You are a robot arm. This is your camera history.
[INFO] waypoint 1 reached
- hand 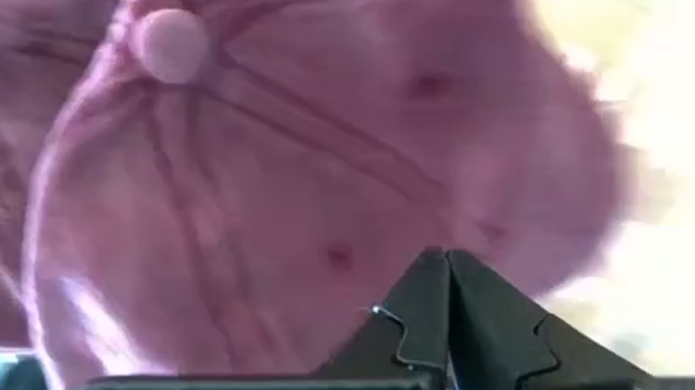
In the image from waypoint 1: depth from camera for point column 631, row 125 21.5 cm
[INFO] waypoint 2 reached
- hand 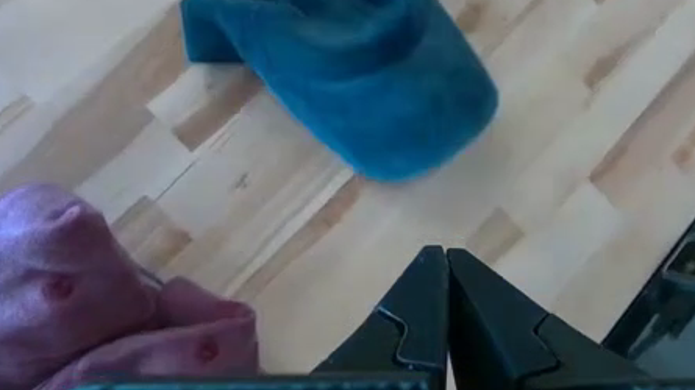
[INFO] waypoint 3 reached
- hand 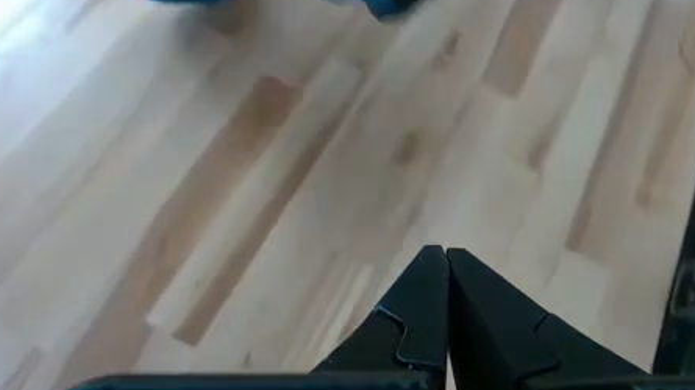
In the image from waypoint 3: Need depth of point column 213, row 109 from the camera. 46.3 cm
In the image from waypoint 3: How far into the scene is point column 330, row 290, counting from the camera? 39.8 cm
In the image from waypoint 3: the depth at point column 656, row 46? 49.2 cm
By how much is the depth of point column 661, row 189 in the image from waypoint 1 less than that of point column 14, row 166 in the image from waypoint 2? 13.3 cm
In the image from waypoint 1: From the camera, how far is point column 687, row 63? 20.4 cm
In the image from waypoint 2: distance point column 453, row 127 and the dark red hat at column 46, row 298 25.0 cm
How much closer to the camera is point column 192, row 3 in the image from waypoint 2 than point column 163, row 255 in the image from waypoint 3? 7.0 cm
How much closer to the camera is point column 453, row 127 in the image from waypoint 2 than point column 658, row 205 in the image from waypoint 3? 7.7 cm
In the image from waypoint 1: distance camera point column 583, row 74 22.1 cm
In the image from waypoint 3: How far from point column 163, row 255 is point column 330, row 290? 13.3 cm
